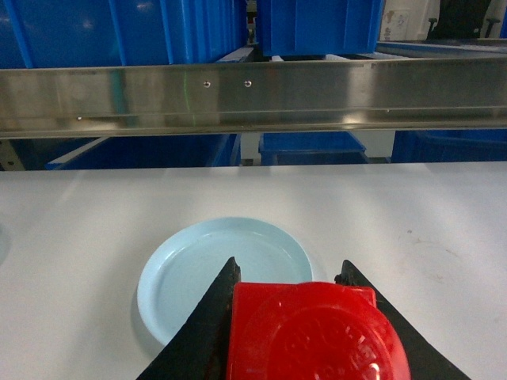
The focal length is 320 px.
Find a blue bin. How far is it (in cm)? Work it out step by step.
Pixel: (293, 27)
Opposite edges: (257, 27), (379, 27)
Span in the image = 379 − 257 = 122 px
Actual span ≈ 31.9 cm
Depth = focal length × actual span ÷ span in the image = 320 × 31.9 ÷ 122 = 83.7 cm
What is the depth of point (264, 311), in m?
0.068
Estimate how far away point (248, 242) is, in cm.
40.0
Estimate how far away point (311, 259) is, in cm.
37.9
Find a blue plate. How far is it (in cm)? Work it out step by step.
Pixel: (178, 273)
Opposite edges: (137, 303), (290, 236)
Span in the image = √((290 − 137)² + (303 − 236)²) = 167 px
Actual span ≈ 18.3 cm
Depth = focal length × actual span ÷ span in the image = 320 × 18.3 ÷ 167 = 35.1 cm
